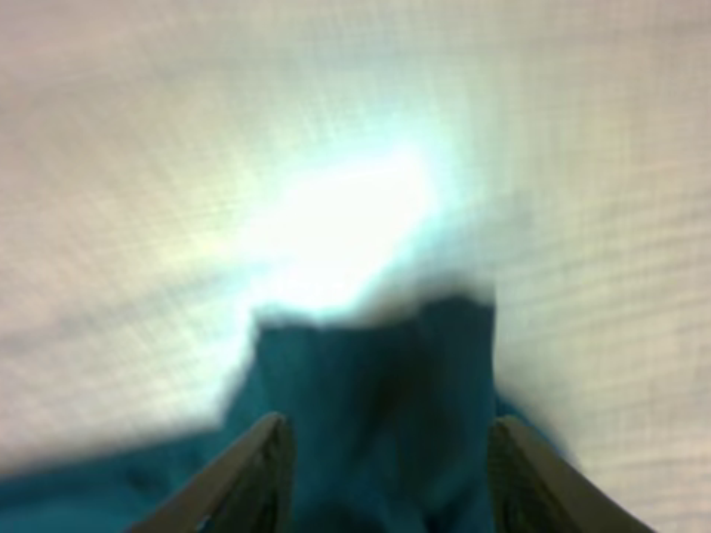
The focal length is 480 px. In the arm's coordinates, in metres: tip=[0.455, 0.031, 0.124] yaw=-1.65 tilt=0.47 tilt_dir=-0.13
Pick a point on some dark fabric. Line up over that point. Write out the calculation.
Dark fabric: at (381, 391)
Where the gripper would land: (381, 351)
Offset right in the picture ≈ -0.001 m
Offset up in the picture ≈ -0.018 m
Picture right, in the arm's axes = (cos(yaw), sin(yaw)) = (cos(-1.65), sin(-1.65)) = (-0.079, -0.997)
Picture up, in the arm's axes = (-sin(yaw), cos(yaw)) = (0.997, -0.079)
Move = offset right · picture right + offset up · picture up = -0.001 · (-0.079, -0.997) + (-0.018) · (0.997, -0.079) = (-0.018, 0.002) m
Goal = tip + move = (0.455, 0.031) + (-0.018, 0.002) = (0.437, 0.033) m
Distance to move = √((-0.018)² + 0.002²) = 0.018 m
Lined up already (within 0.02 m)? 0.018 < 0.02, so yes
